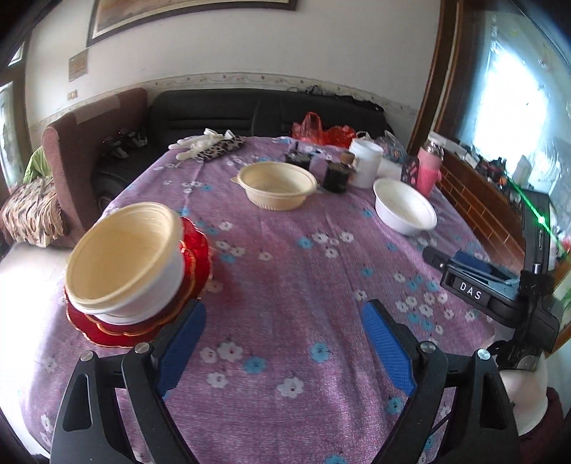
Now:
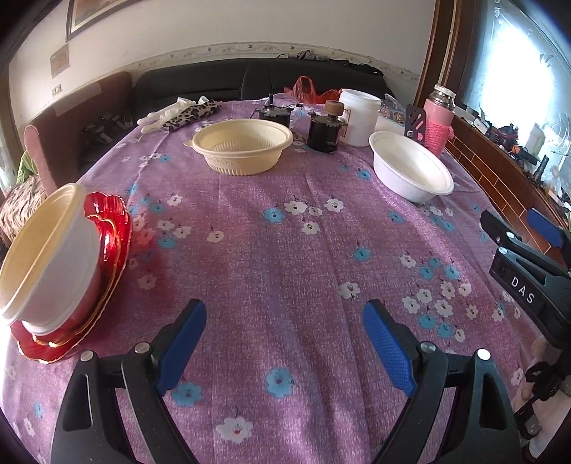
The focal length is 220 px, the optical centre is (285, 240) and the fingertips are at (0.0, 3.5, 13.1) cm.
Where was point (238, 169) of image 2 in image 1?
[276, 205]
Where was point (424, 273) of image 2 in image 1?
[411, 286]
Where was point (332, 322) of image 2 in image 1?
[350, 314]
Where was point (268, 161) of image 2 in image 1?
[298, 201]
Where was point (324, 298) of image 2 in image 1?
[344, 299]
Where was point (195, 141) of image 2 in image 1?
[241, 179]
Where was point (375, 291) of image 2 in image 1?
[377, 296]
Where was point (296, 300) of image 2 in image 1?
[325, 300]
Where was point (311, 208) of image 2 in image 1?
[330, 239]
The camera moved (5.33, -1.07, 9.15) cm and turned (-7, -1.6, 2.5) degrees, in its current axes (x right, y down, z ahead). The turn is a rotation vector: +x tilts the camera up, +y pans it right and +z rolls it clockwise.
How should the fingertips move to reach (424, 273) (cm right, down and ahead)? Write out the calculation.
Match in image 1: (411, 286)
Lens distortion: too large to triangulate
Estimated depth ~ 21.4 cm
Right of the camera ~ 16.1 cm
Down from the camera ~ 3.9 cm
Offset = (right, down, depth) - fingertips = (16.1, 3.9, 21.4) - (0.0, 3.5, 13.1) = (16.1, 0.4, 8.3) cm
Between the fingers? no
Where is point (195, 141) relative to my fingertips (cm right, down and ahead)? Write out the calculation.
Match in image 1: (241, 179)
Lens distortion: too large to triangulate
Estimated depth ~ 26.4 cm
Right of the camera ~ -12.4 cm
Down from the camera ~ -13.7 cm
Offset = (right, down, depth) - fingertips = (-12.4, -13.7, 26.4) - (0.0, 3.5, 13.1) = (-12.4, -17.2, 13.3) cm
Between the fingers? no
